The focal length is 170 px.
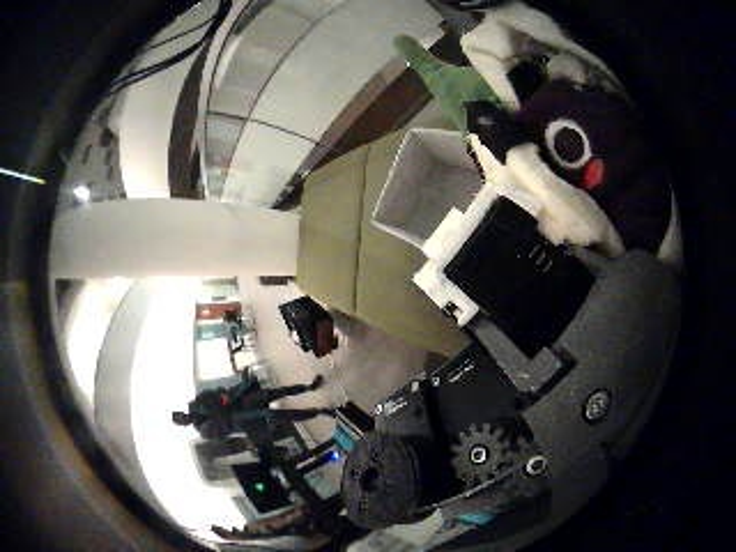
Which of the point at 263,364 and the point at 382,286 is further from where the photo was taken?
the point at 263,364

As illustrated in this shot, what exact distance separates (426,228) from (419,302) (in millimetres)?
212

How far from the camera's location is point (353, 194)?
691 mm

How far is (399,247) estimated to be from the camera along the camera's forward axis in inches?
21.51

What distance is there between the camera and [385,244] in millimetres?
585

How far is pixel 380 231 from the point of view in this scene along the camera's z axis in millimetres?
598

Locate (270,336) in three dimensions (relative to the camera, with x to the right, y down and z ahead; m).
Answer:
(-1.981, 1.344, 3.225)

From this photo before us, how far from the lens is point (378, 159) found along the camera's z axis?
1.954ft

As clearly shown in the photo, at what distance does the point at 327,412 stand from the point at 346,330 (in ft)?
3.831

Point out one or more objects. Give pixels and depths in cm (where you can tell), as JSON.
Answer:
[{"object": "green table", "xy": [346, 219], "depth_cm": 72.2}, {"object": "dark purple plush toy", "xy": [576, 139]}]

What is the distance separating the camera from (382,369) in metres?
1.152

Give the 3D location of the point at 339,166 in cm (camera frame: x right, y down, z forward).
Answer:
(-12.8, -51.3, 76.2)

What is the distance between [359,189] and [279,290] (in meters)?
2.467

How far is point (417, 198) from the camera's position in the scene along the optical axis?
0.448 m

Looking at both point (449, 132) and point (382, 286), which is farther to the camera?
point (382, 286)

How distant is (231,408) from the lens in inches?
41.55

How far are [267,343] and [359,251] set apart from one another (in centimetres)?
386.1

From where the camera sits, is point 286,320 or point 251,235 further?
point 286,320
